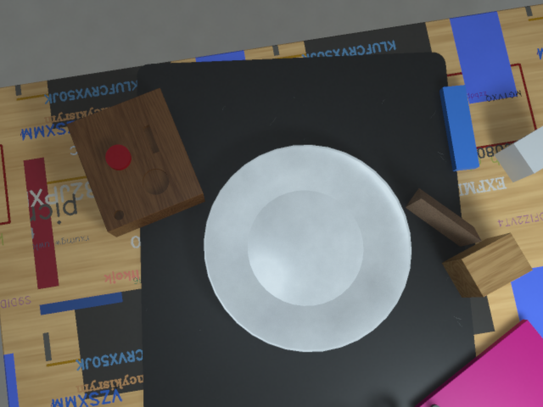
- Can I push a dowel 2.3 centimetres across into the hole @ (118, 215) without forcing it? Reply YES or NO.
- NO
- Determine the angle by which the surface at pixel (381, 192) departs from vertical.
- around 65 degrees
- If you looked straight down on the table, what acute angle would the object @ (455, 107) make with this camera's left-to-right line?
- around 83 degrees
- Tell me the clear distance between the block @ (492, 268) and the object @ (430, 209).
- around 0.6 centimetres
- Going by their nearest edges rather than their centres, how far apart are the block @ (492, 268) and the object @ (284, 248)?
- around 4.2 centimetres
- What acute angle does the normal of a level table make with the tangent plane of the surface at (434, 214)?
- around 1 degree
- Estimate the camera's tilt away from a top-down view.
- around 10 degrees
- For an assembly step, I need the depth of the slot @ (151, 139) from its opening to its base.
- around 0.6 centimetres
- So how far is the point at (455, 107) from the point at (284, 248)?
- around 26.0 centimetres
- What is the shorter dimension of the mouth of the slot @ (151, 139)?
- around 0.7 centimetres
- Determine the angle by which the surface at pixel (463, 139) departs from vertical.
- around 90 degrees
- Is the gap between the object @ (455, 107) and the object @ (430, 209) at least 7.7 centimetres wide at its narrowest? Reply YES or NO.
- NO
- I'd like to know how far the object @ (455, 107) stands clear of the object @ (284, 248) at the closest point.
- around 8.2 centimetres
